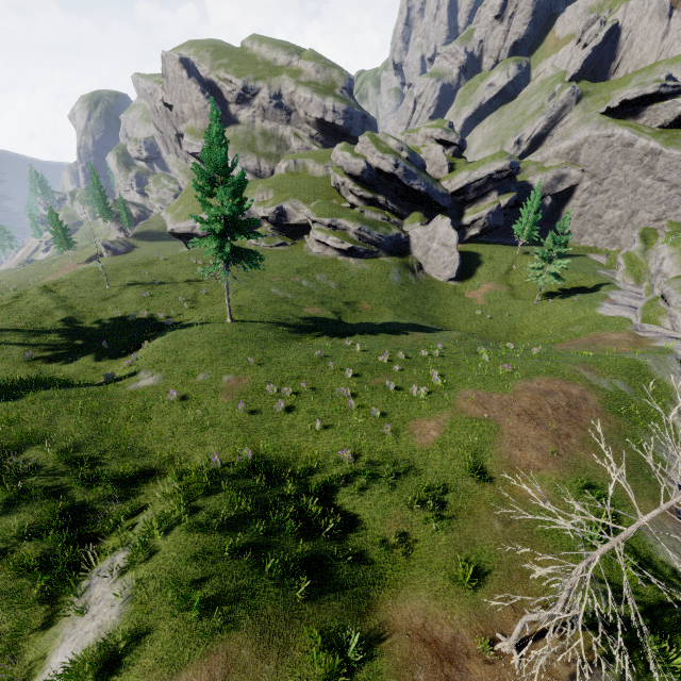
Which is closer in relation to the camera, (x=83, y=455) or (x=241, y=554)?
(x=241, y=554)

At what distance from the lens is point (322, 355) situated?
80.2ft

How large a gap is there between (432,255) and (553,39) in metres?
69.0

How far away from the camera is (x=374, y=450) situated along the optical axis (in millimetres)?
15844

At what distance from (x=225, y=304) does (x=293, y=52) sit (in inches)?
2486

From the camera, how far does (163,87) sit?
68.0m

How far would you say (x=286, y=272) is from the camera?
42.3m

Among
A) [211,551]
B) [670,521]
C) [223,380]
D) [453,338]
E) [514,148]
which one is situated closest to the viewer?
[211,551]

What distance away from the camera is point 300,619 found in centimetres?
916

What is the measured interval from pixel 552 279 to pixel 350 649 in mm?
42776

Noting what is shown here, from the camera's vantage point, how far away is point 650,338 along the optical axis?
1104 inches

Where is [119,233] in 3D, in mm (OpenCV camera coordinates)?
(-48795, -23633, 75250)

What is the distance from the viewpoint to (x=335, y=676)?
7996 millimetres

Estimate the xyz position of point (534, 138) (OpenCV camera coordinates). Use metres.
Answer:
(36.86, -38.27, 64.62)

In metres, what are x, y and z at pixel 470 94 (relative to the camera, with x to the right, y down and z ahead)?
(30.58, -57.78, 79.88)

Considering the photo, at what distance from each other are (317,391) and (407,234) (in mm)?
38783

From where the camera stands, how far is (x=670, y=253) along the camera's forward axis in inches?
1345

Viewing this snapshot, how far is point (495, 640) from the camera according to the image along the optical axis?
880 cm

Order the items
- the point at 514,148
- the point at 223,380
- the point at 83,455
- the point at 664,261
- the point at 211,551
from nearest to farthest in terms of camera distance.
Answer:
1. the point at 211,551
2. the point at 83,455
3. the point at 223,380
4. the point at 664,261
5. the point at 514,148

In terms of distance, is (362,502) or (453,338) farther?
(453,338)

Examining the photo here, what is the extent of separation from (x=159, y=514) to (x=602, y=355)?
27609mm

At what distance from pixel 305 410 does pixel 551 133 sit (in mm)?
75758
